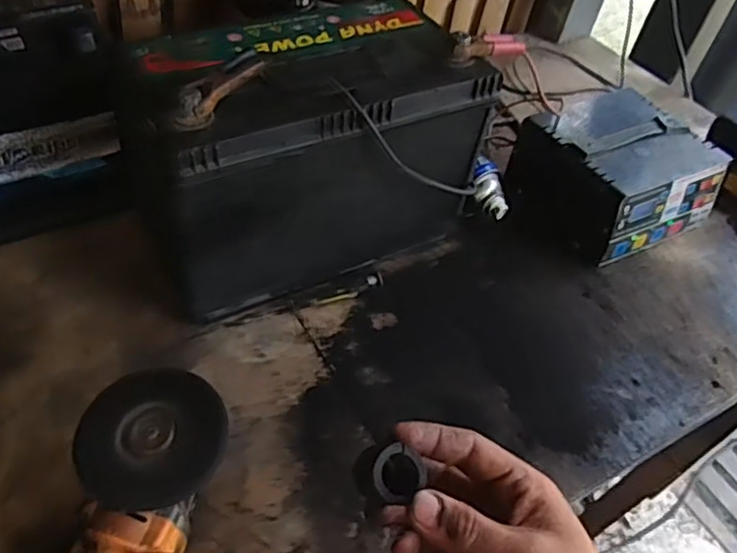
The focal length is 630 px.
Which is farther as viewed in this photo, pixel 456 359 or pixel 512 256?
pixel 512 256

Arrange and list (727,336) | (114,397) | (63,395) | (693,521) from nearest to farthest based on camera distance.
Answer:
(114,397), (63,395), (727,336), (693,521)

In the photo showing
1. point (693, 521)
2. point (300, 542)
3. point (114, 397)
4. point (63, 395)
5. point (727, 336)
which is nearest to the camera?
point (114, 397)

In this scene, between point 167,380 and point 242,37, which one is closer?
point 167,380

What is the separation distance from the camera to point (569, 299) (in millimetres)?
670

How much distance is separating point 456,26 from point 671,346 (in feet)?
1.995

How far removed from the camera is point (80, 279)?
598mm

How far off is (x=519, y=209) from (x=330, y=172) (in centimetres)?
28.4

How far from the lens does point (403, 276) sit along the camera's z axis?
0.652 metres

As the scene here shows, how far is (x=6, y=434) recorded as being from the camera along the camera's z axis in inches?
19.13

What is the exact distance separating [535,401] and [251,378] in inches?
9.86

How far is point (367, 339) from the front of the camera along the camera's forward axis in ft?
1.958

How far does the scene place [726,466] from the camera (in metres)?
1.475

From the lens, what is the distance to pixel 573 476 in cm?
53.4

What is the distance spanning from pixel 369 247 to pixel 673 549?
1096mm

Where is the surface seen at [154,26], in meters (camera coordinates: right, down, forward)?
(-0.257, -0.299, 0.729)

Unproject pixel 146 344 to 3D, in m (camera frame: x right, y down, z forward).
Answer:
(-0.200, 0.061, 0.557)

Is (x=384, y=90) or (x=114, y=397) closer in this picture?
(x=114, y=397)

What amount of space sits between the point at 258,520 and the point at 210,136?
11.27 inches

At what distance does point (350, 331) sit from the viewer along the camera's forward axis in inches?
23.59

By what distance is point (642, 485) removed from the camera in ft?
3.883

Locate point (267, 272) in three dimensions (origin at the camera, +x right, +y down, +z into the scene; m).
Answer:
(-0.096, -0.004, 0.587)

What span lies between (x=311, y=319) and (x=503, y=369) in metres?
0.182
